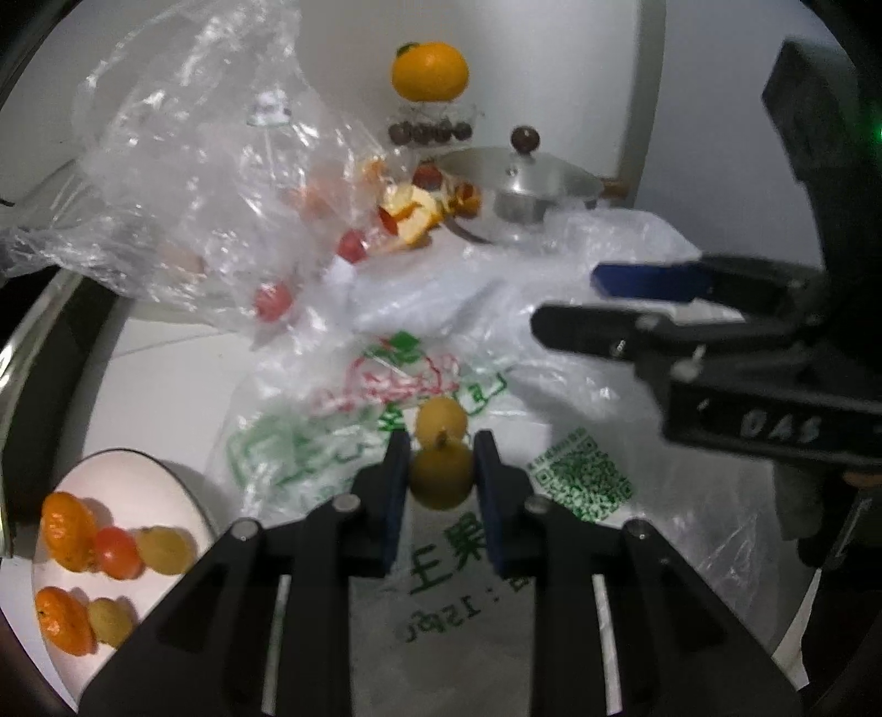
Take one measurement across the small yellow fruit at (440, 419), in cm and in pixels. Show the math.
Real size ~ 2.4 cm
Endpoints: (414, 426), (466, 414)
Size in the image = sqrt((466 - 414)**2 + (426 - 414)**2) = 53 px
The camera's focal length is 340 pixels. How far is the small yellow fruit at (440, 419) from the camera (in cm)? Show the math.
Depth = focal length * real size / size in the image = 340 * 2.4 / 53 = 15.4 cm
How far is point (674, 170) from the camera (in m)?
0.380
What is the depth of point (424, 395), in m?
0.171
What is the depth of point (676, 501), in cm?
13.6
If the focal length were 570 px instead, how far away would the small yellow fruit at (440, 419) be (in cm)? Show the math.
Depth = focal length * real size / size in the image = 570 * 2.4 / 53 = 25.8 cm
